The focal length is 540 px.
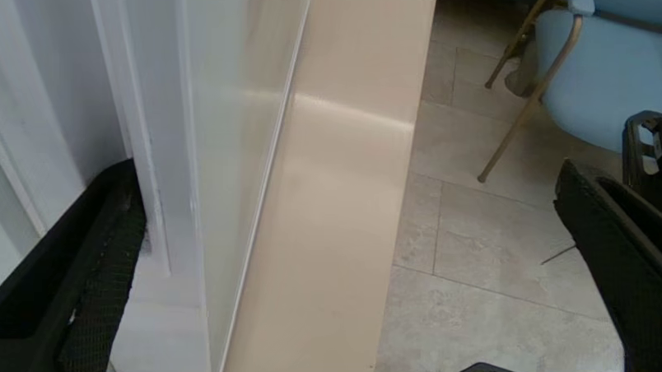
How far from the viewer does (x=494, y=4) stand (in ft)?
7.524

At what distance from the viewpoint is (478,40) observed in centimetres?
213.4

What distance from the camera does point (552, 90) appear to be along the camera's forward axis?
1376 millimetres

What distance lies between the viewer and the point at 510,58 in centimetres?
207.1

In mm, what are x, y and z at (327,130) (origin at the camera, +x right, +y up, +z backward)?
(-3, 45, -432)

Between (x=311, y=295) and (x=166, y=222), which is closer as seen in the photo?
(x=166, y=222)

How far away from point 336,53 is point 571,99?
3.454 feet

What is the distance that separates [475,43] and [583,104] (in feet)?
2.793

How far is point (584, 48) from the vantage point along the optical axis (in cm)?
147.5

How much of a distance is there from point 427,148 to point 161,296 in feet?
5.339

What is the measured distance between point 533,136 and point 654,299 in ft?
6.275

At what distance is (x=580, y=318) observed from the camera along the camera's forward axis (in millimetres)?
1495

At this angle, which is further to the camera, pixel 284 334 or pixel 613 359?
pixel 613 359

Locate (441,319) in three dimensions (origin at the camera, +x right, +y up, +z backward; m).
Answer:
(0.290, -0.350, -1.403)

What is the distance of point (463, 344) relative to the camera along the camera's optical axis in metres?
1.374

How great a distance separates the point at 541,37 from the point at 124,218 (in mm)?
1570

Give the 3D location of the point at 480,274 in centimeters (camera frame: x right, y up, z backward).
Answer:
(41.9, -24.8, -151.2)

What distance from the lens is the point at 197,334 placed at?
19.5cm

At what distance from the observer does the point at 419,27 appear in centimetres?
53.3

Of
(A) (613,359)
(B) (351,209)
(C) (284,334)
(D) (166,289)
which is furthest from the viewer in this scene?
(A) (613,359)

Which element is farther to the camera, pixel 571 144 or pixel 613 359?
pixel 571 144

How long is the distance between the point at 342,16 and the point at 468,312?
3.595 feet

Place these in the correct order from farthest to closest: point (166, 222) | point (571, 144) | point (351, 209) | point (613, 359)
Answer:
point (571, 144)
point (613, 359)
point (351, 209)
point (166, 222)
